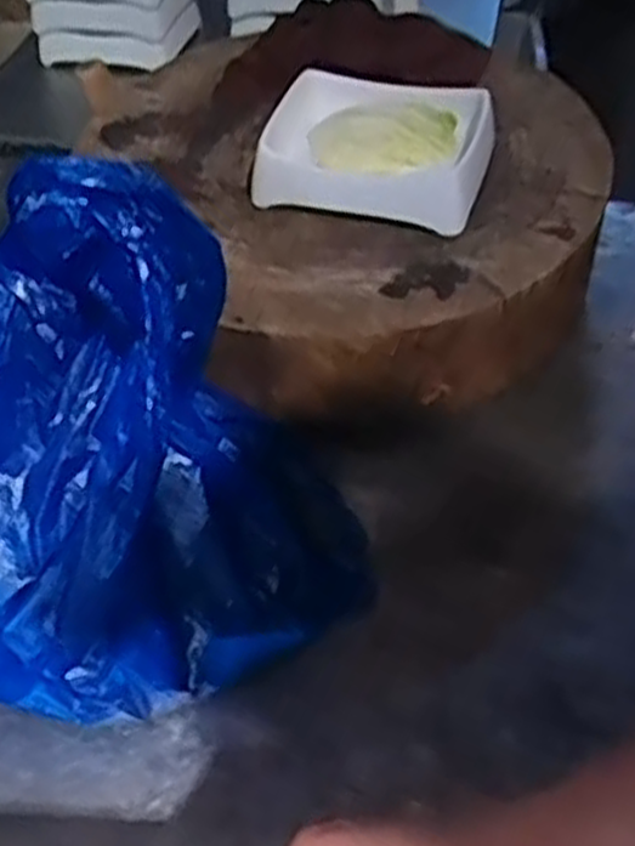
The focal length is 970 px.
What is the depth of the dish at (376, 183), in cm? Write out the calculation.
Endpoints: (262, 132), (489, 165)
True span ≈ 16.1 cm
Span in pixels = √((489 − 262)² + (165 − 132)²) = 229 px
Depth = focal length × true span / span in pixels = 970 × 16.1 / 229 = 68.2 cm
